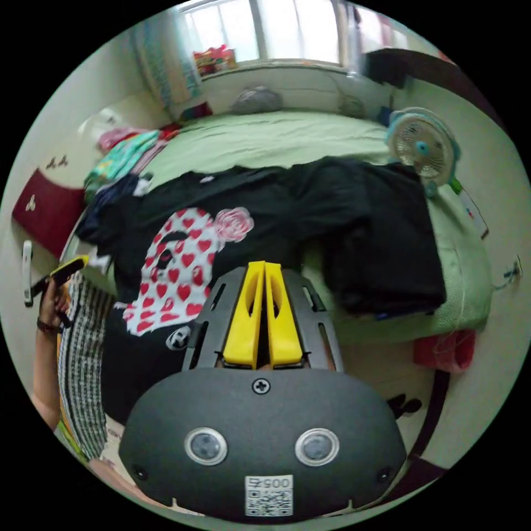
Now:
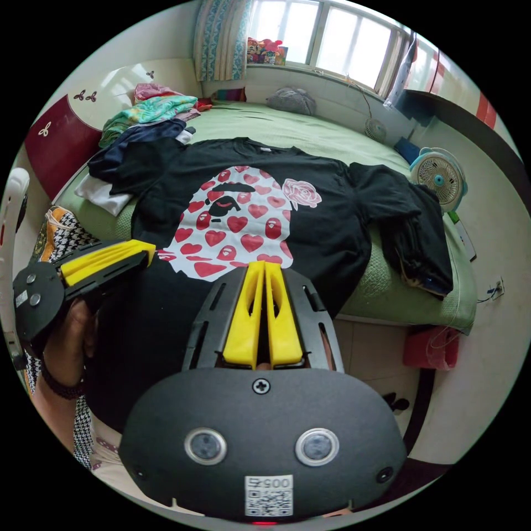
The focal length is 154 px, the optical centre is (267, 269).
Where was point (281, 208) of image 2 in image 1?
[207, 251]
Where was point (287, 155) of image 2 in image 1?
[226, 179]
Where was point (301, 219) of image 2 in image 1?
[226, 259]
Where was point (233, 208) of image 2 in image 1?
[171, 260]
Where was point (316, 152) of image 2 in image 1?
[261, 162]
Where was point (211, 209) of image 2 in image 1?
[158, 263]
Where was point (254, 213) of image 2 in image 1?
[185, 262]
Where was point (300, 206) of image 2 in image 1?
[226, 243]
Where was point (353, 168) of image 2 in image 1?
[294, 171]
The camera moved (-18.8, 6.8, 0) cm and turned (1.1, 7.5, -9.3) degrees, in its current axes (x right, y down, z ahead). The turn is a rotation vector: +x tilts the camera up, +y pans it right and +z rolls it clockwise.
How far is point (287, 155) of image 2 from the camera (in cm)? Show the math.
Same point in image 1: (226, 179)
Lens distortion: too large to triangulate
Depth by eye ~ 40.2 cm
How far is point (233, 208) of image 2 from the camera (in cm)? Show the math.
Same point in image 1: (171, 260)
Lens distortion: too large to triangulate
Depth by eye ~ 28.5 cm
